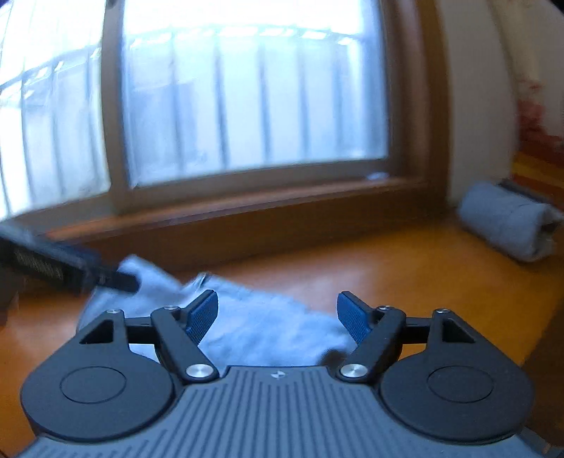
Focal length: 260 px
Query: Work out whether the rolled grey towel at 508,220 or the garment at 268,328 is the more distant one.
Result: The rolled grey towel.
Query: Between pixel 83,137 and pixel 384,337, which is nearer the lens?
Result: Pixel 384,337.
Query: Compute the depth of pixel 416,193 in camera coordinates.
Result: ~19.4 inches.
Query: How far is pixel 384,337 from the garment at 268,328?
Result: ~7.9 inches.
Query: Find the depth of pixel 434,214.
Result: ~21.1 inches.
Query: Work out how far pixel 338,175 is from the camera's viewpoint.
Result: ~20.2 inches.
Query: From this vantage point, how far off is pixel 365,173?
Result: ~20.9 inches.
